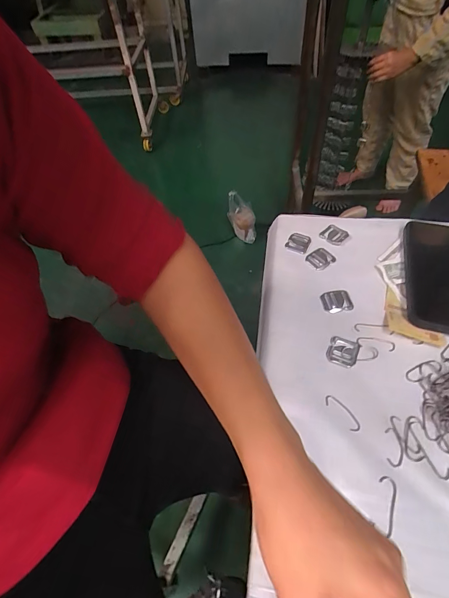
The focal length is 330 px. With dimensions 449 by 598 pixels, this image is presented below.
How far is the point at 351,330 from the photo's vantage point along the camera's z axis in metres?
0.383

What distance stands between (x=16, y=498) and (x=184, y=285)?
20.6cm

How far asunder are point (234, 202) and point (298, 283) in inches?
45.46

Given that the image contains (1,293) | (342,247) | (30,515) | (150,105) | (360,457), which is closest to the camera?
(1,293)

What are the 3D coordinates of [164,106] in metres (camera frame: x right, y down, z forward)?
(-0.405, -1.305, 2.266)

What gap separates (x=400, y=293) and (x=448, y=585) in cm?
27.6

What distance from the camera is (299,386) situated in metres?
0.350

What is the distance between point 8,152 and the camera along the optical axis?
0.159 m

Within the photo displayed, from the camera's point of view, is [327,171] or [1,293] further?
[327,171]

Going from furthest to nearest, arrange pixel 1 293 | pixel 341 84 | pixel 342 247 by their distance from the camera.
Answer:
pixel 341 84, pixel 342 247, pixel 1 293

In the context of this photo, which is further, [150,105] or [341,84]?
[150,105]

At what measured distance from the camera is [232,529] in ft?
2.617

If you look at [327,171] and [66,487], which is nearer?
[66,487]

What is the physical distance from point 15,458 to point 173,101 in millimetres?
2699

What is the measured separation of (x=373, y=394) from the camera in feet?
1.108

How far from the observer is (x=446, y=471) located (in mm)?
296

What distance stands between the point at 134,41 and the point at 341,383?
239.5 centimetres

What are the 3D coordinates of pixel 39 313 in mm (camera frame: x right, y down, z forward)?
(-118, 10, 214)

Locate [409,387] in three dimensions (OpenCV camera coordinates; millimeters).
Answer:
(190, 91, 344)

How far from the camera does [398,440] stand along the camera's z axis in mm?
312

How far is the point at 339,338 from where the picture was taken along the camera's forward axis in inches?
14.81

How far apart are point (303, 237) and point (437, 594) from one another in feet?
1.248

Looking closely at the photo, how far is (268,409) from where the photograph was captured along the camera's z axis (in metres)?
0.220
